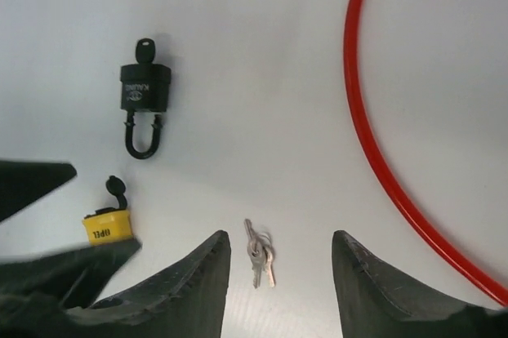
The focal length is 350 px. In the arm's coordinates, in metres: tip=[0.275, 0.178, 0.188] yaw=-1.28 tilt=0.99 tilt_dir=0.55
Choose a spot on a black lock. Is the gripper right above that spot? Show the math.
Black lock: pixel (144, 77)
Going straight down, the gripper lands at: (353, 227)
Gap right in the picture ≈ -0.209 m
Gap up in the picture ≈ 0.156 m
Picture right, in the arm's axes = (cos(yaw), sin(yaw)) = (cos(-1.28), sin(-1.28)) = (0.287, -0.958)
Picture up, in the arm's axes = (-sin(yaw), cos(yaw)) = (0.958, 0.287)
Move = gap right · picture right + gap up · picture up = -0.209 · (0.287, -0.958) + 0.156 · (0.958, 0.287) = (0.089, 0.245) m
Goal = tip + move = (0.275, 0.178) + (0.089, 0.245) = (0.364, 0.423) m
Distance to move = √(0.089² + 0.245²) = 0.261 m
Lined up (within 0.02 m)? 0.261 ≥ 0.02, so no
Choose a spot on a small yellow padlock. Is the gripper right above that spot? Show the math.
Small yellow padlock: pixel (109, 226)
Going straight down, the gripper lands at: (353, 227)
Gap right in the picture ≈ -0.258 m
Gap up in the picture ≈ 0.000 m
Picture right, in the arm's axes = (cos(yaw), sin(yaw)) = (cos(-1.28), sin(-1.28)) = (0.287, -0.958)
Picture up, in the arm's axes = (-sin(yaw), cos(yaw)) = (0.958, 0.287)
Move = gap right · picture right + gap up · picture up = -0.258 · (0.287, -0.958) + 0.000 · (0.958, 0.287) = (-0.074, 0.247) m
Goal = tip + move = (0.275, 0.178) + (-0.074, 0.247) = (0.201, 0.425) m
Distance to move = √((-0.074)² + 0.247²) = 0.258 m
Lined up (within 0.02 m)? 0.258 ≥ 0.02, so no
